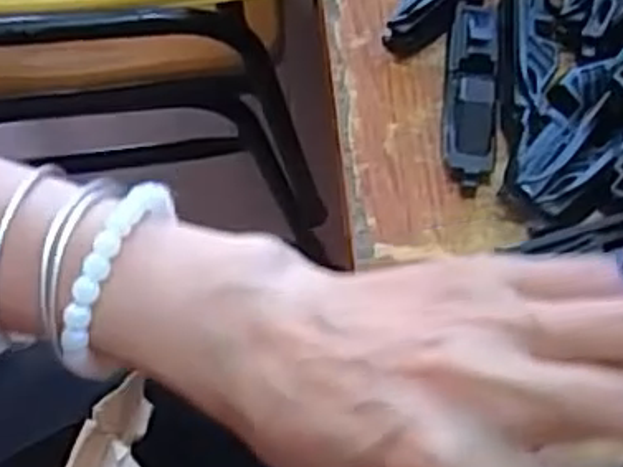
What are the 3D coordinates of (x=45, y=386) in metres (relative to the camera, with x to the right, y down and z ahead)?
(-0.128, 0.074, 0.453)

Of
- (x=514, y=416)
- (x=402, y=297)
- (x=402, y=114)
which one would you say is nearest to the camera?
(x=514, y=416)

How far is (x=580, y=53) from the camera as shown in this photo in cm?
35.3

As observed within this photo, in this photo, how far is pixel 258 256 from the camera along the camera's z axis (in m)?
0.274

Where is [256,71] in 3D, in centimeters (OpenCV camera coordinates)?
(-4.1, -12.0, 69.1)

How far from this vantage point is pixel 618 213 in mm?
315

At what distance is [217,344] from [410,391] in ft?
0.206

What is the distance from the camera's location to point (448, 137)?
338 millimetres

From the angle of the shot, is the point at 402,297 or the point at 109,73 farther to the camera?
the point at 109,73

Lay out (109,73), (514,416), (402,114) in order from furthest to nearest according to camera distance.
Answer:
(109,73) > (402,114) > (514,416)

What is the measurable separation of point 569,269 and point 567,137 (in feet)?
0.341

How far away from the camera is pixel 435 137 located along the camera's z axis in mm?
349

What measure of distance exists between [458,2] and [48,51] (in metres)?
0.429

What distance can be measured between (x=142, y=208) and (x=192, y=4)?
1.218 feet

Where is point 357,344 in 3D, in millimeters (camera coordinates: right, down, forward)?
(12, 28, 243)

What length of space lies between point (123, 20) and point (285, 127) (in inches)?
6.52

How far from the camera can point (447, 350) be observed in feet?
0.746

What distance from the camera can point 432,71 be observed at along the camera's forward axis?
0.365 m

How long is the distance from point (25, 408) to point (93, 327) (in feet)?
0.625

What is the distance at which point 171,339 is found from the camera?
0.268 metres

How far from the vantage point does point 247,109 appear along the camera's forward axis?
0.721 m

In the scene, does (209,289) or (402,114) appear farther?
(402,114)
